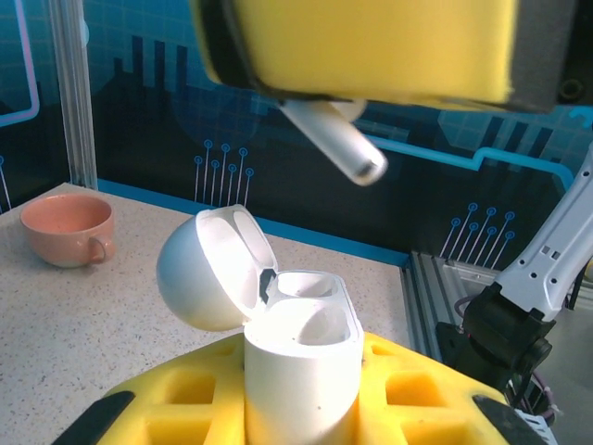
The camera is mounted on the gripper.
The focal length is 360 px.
Of the surface at (422, 129) and the surface at (406, 344), the one farther from the camera is the surface at (422, 129).
The camera depth at the surface at (403, 184) is 70 centimetres.
A straight line from the surface at (199, 59) to the surface at (403, 184) would be 44 centimetres long.
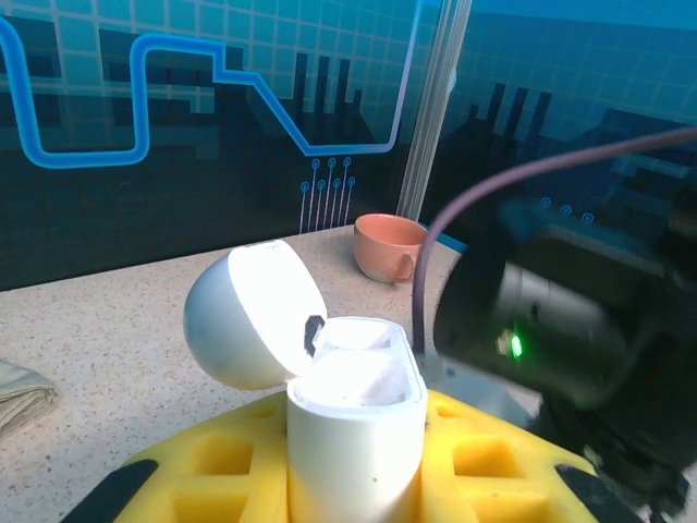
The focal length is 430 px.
Of the surface at (411, 160) and the surface at (105, 287), the one farther from the camera is the surface at (411, 160).
The camera depth at the surface at (574, 112) is 67 centimetres.
A straight line from the surface at (613, 22) to the surface at (600, 355) would be 66 centimetres long.
